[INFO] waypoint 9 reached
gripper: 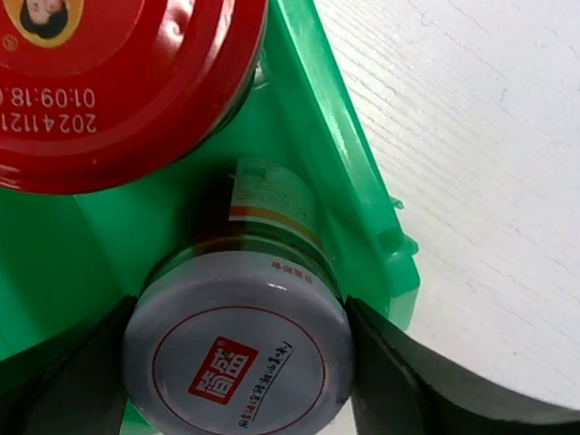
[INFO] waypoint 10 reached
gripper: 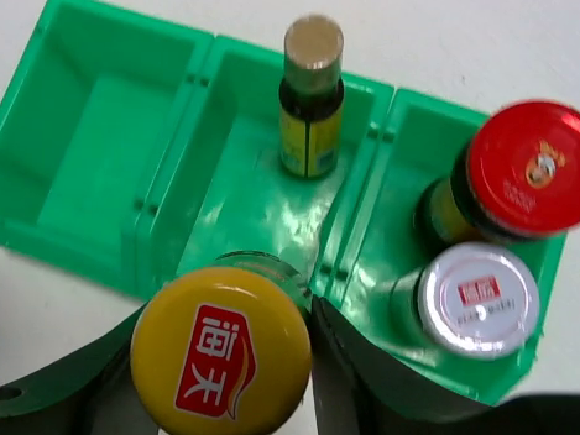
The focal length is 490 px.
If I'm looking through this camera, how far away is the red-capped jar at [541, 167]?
23.5 centimetres
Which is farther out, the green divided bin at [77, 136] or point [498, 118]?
the green divided bin at [77, 136]
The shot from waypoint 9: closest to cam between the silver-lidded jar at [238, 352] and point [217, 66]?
point [217, 66]
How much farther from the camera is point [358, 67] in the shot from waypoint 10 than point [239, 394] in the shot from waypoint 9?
28.7 centimetres
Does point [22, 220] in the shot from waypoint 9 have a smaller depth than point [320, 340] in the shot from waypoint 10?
no
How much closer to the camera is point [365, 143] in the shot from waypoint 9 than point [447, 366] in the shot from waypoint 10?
17.5 centimetres
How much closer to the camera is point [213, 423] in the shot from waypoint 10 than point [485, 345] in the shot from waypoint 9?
16.1 centimetres
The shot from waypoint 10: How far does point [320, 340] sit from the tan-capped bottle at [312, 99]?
17.5 centimetres
